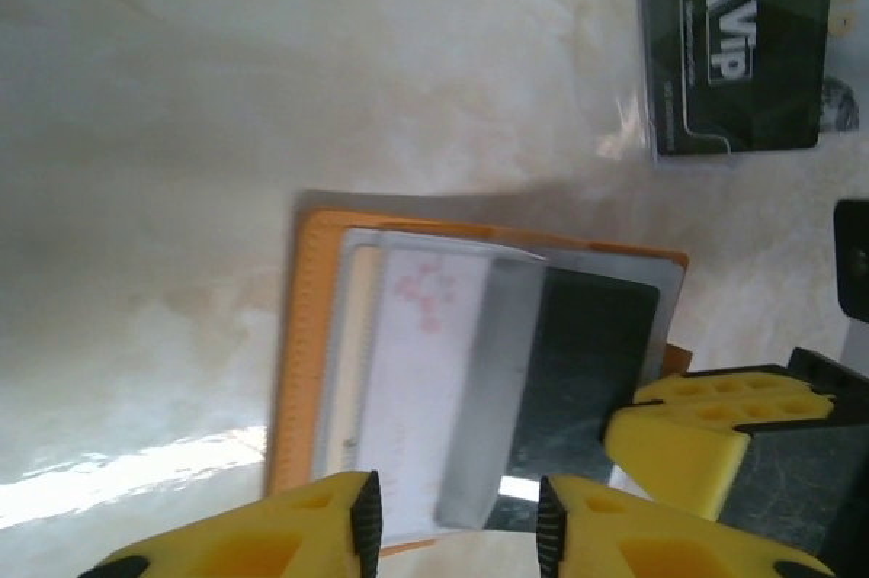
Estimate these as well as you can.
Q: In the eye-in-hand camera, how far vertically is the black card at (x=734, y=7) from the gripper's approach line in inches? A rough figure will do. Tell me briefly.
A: It's 3 inches up.
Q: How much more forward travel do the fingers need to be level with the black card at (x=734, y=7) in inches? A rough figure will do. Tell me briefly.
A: Approximately 6 inches.
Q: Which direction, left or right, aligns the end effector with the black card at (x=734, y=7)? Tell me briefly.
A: The answer is right.
